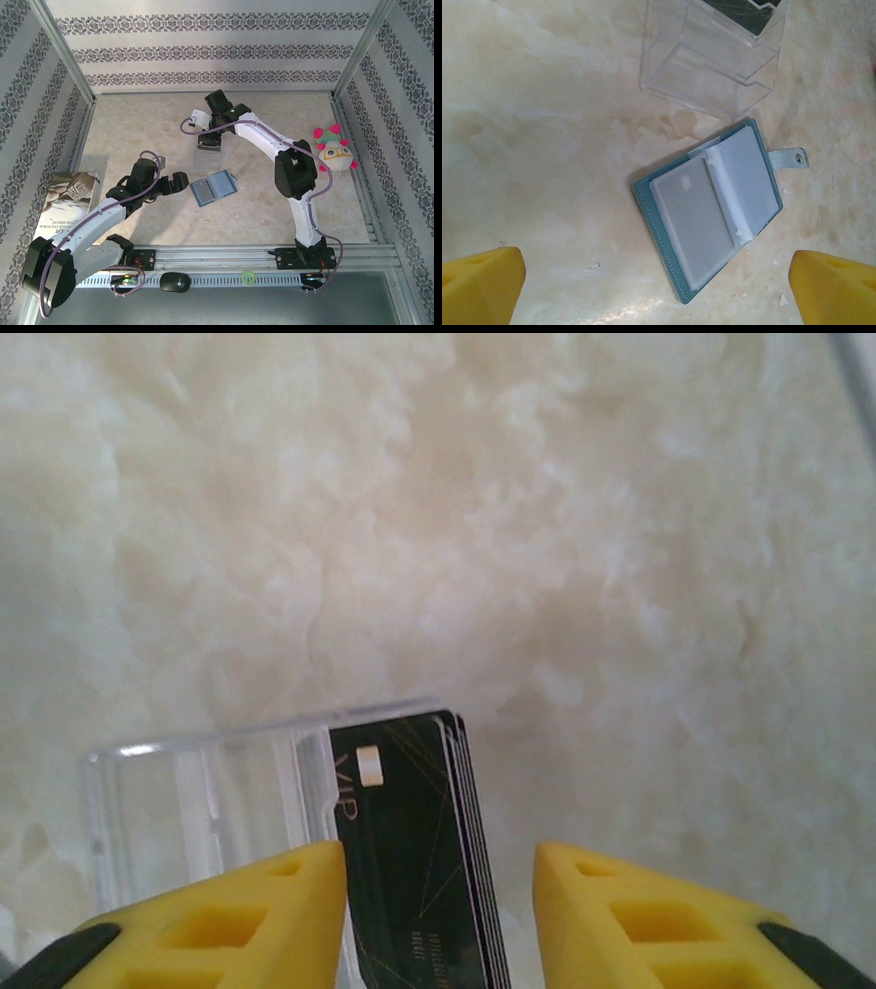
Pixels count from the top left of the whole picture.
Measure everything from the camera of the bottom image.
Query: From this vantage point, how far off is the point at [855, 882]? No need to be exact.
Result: 26cm
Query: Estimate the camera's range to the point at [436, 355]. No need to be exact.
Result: 24cm
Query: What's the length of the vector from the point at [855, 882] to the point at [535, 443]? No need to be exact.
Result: 26cm
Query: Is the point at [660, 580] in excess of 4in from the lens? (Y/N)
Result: Y
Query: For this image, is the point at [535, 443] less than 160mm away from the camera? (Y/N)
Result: N
